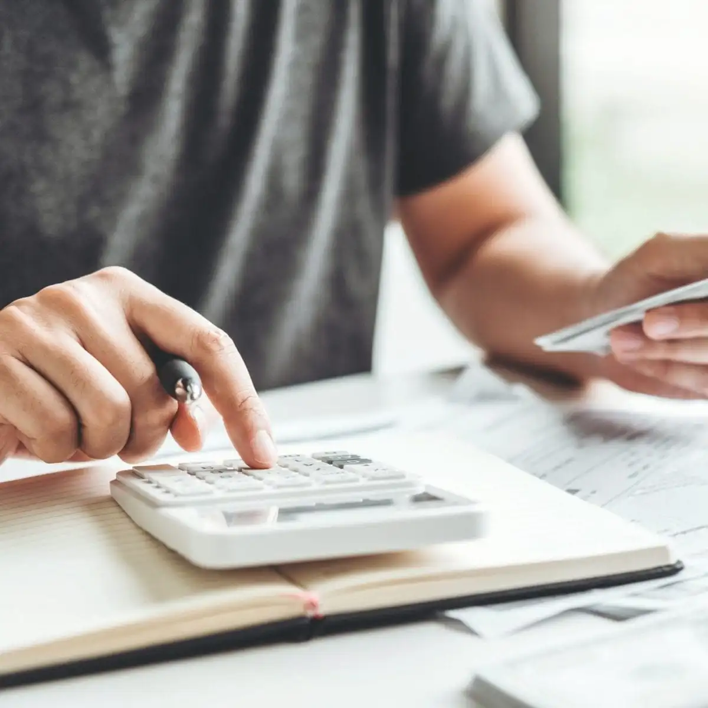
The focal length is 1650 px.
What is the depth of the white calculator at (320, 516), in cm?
61.3
